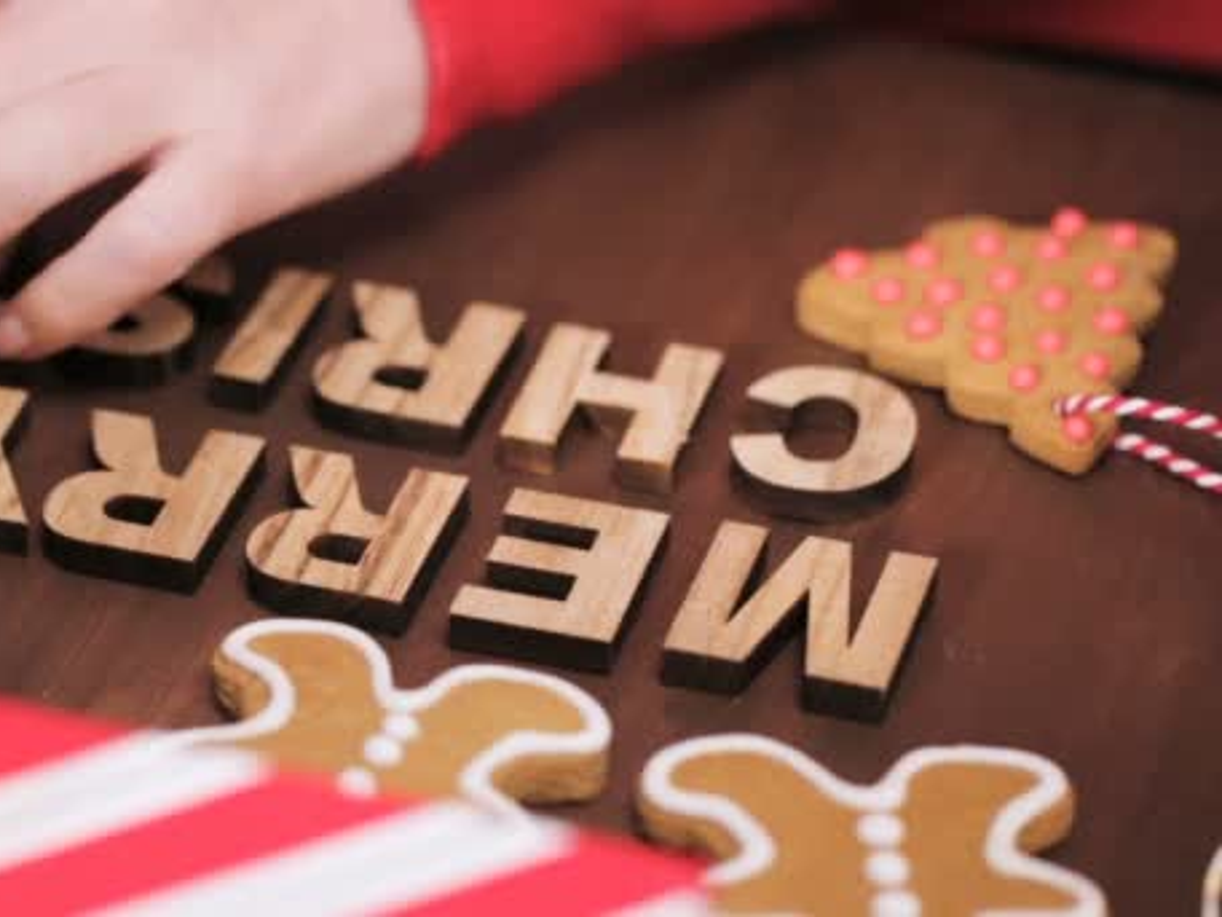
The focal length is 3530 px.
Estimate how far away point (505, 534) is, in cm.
64.9
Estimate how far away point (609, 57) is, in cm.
77.2
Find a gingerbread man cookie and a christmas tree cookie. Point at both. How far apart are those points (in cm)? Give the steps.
Gingerbread man cookie: at (400, 727), depth ≈ 60.2 cm
Christmas tree cookie: at (1003, 320), depth ≈ 69.1 cm
Difference across the image ≈ 13.9 cm
Depth difference = 69.1 - 60.2 = 8.9 cm
Distance = √(difference across the image² + depth difference²) = √(13.9² + 8.9²) = 16.5 cm
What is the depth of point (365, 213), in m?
0.743
